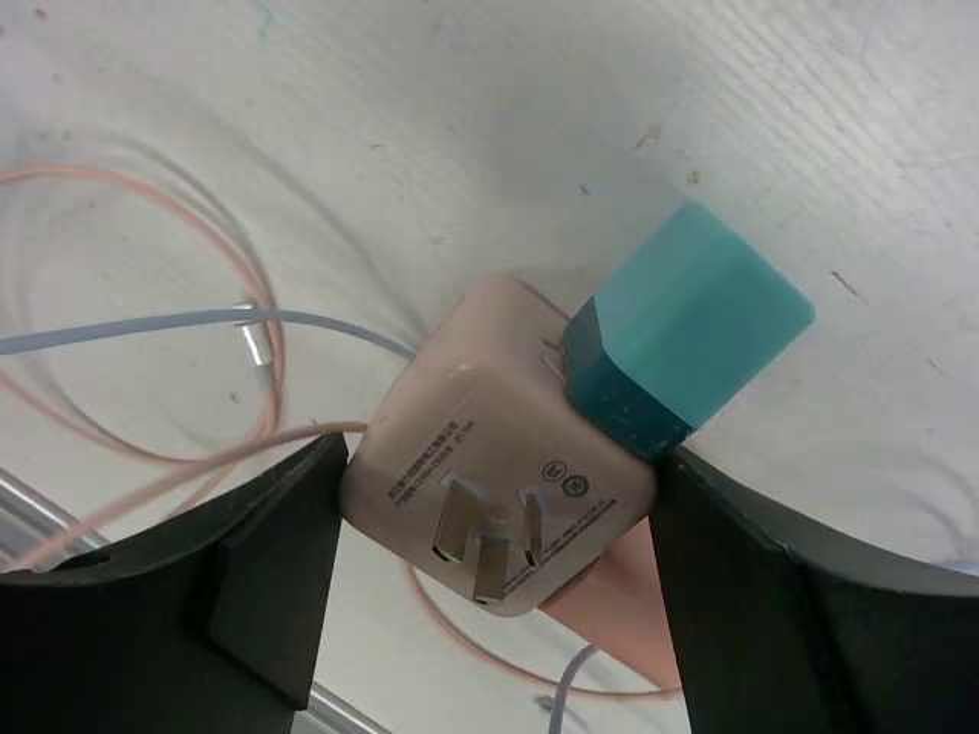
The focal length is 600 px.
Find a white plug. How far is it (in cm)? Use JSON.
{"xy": [478, 477], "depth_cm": 13.0}
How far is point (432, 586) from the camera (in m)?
0.236
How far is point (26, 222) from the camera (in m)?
0.198
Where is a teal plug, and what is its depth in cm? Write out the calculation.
Location: (695, 314)
Endpoints: (590, 420), (756, 254)
Apparent span = √((756 − 590)² + (420 − 254)²) = 235 px
Physical span ≈ 4.5 cm
Depth = focal length × physical span / apparent span = 600 × 4.5 / 235 = 11.5 cm
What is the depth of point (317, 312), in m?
0.190
